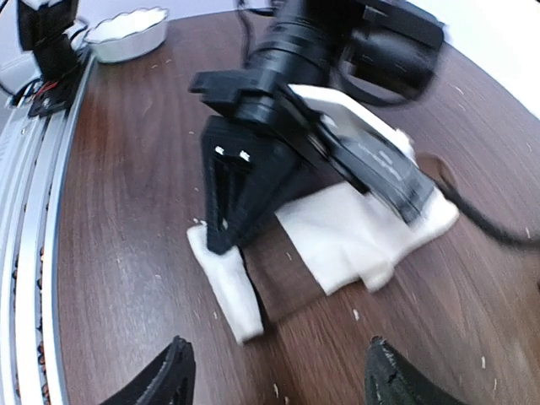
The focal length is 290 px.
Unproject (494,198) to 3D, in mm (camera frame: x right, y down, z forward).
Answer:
(223, -2, 231)

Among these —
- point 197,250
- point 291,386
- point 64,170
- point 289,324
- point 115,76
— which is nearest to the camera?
point 291,386

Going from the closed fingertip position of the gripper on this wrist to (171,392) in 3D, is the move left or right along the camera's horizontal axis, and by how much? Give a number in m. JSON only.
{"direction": "left", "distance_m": 0.033}

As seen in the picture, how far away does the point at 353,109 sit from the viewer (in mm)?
134

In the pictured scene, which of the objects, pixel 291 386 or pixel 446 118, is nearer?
pixel 291 386

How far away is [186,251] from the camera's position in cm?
19.0

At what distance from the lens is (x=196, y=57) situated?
1.157 feet

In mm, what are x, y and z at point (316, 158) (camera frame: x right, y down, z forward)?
(26, -25, 169)

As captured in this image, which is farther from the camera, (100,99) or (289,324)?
(100,99)

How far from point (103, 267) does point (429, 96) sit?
1.350 ft

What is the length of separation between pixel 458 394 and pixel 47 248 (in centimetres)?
32.3

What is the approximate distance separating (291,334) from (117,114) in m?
0.282

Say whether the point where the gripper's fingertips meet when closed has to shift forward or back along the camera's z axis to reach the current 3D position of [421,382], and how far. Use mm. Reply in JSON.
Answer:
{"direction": "back", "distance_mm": 34}

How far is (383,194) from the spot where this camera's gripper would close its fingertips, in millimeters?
82

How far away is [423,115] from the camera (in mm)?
301

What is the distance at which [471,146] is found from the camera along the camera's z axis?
0.275m

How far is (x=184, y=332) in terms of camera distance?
6.18 inches

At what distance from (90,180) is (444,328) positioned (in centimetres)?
30.9

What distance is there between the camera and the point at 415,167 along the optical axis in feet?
0.392

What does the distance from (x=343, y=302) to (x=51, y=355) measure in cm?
20.4

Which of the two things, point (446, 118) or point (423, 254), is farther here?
point (446, 118)

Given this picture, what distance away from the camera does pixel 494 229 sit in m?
0.209

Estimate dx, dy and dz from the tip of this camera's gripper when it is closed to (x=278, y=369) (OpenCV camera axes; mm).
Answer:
(1, 44, 55)

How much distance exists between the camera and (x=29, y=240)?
7.12 inches

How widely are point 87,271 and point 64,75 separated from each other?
314 mm

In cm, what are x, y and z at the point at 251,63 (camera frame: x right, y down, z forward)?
(-1.5, -9.1, 17.6)

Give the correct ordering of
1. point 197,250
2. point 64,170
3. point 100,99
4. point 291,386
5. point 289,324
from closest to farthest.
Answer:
point 291,386 → point 289,324 → point 197,250 → point 64,170 → point 100,99
